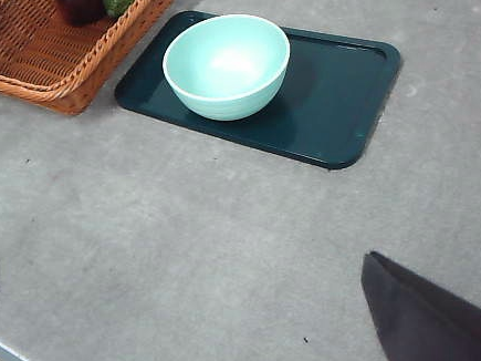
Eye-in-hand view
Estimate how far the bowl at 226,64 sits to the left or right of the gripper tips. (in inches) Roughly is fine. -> right by 2 in
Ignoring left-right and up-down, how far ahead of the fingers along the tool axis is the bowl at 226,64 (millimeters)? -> 413 mm
